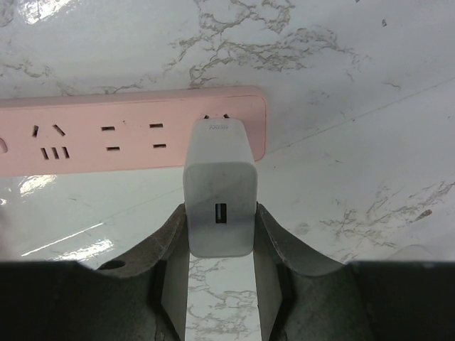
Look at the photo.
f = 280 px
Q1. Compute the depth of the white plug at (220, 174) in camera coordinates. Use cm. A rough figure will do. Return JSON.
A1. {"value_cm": 12}

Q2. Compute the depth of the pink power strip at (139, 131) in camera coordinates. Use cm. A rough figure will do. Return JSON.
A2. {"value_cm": 16}

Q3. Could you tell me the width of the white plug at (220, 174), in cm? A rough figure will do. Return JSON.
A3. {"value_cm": 3}

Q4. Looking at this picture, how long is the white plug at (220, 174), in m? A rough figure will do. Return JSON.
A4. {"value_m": 0.07}

